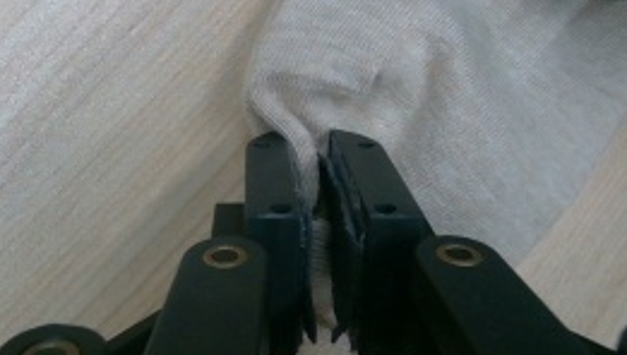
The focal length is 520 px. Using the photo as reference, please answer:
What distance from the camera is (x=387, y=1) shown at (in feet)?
0.342

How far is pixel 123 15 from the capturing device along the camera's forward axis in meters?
0.110

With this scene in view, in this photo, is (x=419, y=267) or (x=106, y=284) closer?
(x=419, y=267)

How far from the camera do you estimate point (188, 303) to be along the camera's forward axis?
0.063 metres

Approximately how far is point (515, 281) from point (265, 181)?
40 millimetres

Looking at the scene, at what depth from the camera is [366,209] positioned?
7.9cm

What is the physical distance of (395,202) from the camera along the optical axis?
8.1 cm

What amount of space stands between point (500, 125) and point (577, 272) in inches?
1.74

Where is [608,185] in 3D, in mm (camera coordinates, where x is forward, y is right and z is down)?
(132, 71, 2)

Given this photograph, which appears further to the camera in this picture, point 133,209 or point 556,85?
point 556,85

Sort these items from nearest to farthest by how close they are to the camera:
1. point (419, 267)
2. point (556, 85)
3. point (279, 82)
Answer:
point (419, 267), point (279, 82), point (556, 85)

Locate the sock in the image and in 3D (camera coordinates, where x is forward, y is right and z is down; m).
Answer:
(462, 56), at (0.107, 0.029, -0.024)

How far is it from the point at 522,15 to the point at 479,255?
7.3 centimetres

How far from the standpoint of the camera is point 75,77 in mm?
106

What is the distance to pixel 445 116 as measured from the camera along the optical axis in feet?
0.346

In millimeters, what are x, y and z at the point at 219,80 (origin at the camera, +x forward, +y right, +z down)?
(113, -21, -21)

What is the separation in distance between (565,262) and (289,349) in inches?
3.04

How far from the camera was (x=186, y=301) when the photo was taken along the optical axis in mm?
64
